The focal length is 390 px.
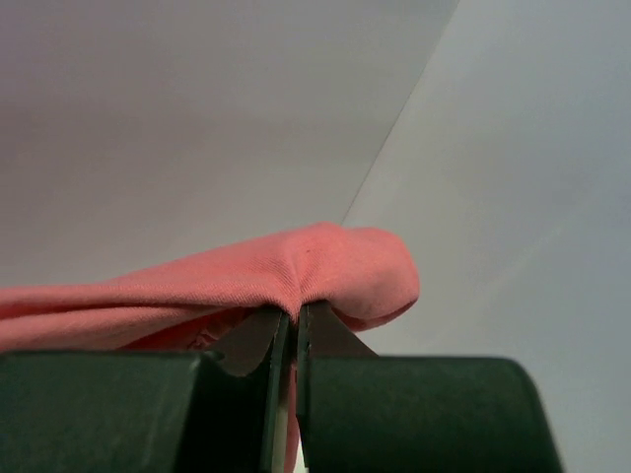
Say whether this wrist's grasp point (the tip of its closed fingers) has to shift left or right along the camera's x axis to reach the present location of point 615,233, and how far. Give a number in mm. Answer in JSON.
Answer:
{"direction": "right", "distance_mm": 260}

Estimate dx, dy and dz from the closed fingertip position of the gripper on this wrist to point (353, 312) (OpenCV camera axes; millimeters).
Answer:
(19, 7, -21)

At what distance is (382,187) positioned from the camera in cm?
56.1

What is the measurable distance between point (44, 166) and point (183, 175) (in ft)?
0.435

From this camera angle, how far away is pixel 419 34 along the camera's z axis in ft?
1.438

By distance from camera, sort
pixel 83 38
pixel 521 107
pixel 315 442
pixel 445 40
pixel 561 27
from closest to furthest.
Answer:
1. pixel 315 442
2. pixel 83 38
3. pixel 561 27
4. pixel 521 107
5. pixel 445 40

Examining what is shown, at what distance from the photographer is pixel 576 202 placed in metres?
0.346

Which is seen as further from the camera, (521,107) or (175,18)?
(521,107)

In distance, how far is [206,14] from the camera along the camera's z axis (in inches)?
12.95

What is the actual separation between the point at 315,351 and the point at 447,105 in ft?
1.453

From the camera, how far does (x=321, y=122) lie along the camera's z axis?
473 millimetres

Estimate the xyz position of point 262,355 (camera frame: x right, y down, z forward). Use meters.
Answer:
(-0.010, 0.022, 0.074)

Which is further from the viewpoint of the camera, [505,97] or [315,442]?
[505,97]

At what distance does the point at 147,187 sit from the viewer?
1.419ft

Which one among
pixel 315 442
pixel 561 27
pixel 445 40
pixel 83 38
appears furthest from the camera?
pixel 445 40

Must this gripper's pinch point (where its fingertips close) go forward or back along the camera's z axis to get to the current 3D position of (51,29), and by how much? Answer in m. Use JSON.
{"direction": "forward", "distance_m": 0.140}

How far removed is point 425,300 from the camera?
1.694 ft

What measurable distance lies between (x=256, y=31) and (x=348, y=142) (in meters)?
0.200

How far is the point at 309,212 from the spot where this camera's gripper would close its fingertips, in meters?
0.453

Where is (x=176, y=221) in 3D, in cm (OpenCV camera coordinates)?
(-17.7, -2.7, 49.0)

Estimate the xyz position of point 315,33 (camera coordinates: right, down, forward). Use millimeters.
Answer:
(0, -210, 385)

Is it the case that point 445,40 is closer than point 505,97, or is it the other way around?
point 505,97

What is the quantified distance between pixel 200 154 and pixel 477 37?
325 mm

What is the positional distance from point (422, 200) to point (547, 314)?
19.7 cm

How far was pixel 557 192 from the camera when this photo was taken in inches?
14.09

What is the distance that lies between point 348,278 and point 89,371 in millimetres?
95

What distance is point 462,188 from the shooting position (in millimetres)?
446
